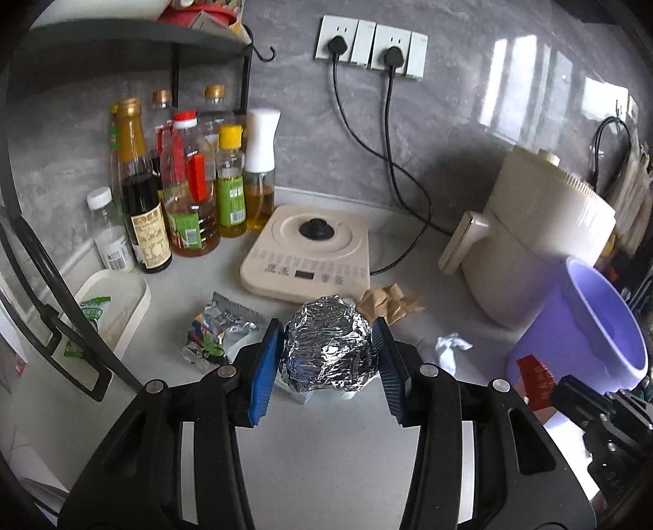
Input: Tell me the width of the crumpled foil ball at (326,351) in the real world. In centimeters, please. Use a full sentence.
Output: Width-wise, the crumpled foil ball at (326,351) comes in at 3.8 cm.
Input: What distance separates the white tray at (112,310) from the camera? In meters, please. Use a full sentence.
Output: The white tray at (112,310) has a depth from the camera of 0.228 m.
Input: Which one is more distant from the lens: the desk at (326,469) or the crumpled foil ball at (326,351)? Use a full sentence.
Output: Between the desk at (326,469) and the crumpled foil ball at (326,351), the more distant from the lens is the desk.
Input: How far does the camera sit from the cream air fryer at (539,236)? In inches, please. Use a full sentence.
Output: The cream air fryer at (539,236) appears at a camera distance of 9.3 in.
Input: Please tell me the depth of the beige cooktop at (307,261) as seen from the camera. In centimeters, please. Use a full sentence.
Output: From where the picture was taken, the beige cooktop at (307,261) is about 34.7 cm away.
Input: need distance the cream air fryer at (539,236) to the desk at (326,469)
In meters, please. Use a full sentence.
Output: The vector from the cream air fryer at (539,236) to the desk at (326,469) has a length of 0.358 m.
